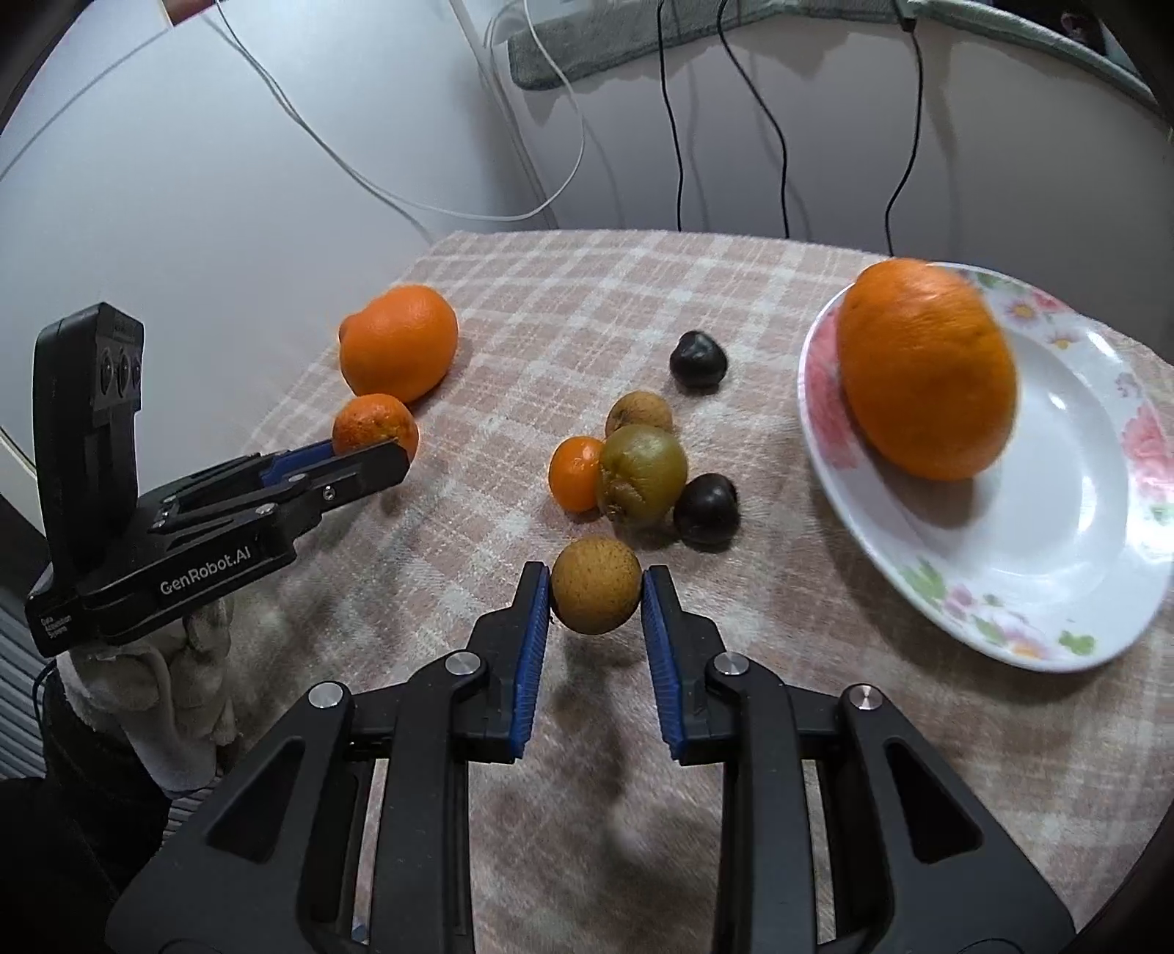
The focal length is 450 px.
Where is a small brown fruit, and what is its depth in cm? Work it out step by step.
Location: (650, 409)
Opposite edges: (608, 414), (670, 410)
Span in the image = √((670 − 608)² + (414 − 410)²) = 62 px
Real span ≈ 2.4 cm
Distance from the camera = focal length × real span / span in the image = 450 × 2.4 / 62 = 17.4 cm
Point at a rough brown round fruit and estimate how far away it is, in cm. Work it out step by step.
Location: (596, 571)
Opposite edges: (595, 536), (595, 634)
Span in the image = 634 − 536 = 98 px
Real span ≈ 2.6 cm
Distance from the camera = focal length × real span / span in the image = 450 × 2.6 / 98 = 11.9 cm
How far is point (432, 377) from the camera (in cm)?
24.8
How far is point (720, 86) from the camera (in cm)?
30.5
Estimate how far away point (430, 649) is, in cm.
15.4
